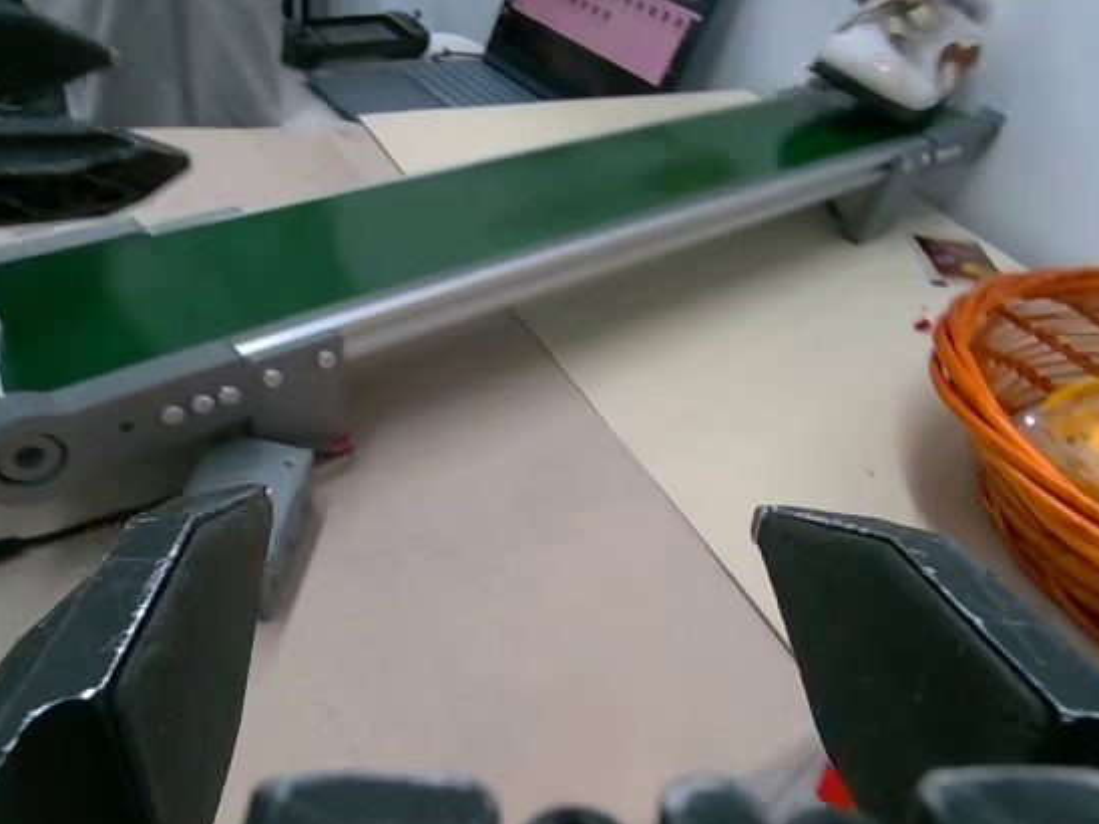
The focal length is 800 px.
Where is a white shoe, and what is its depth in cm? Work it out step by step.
Position in the image: (903, 53)
Edge pixels: (820, 58), (977, 58)
Span in the image = 977 - 820 = 157 px
True span ≈ 10.5 cm
Distance from the camera = focal length * true span / span in the image = 800 * 10.5 / 157 = 53.5 cm
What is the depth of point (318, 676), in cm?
27.1
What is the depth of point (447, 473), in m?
0.346
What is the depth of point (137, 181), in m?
0.289
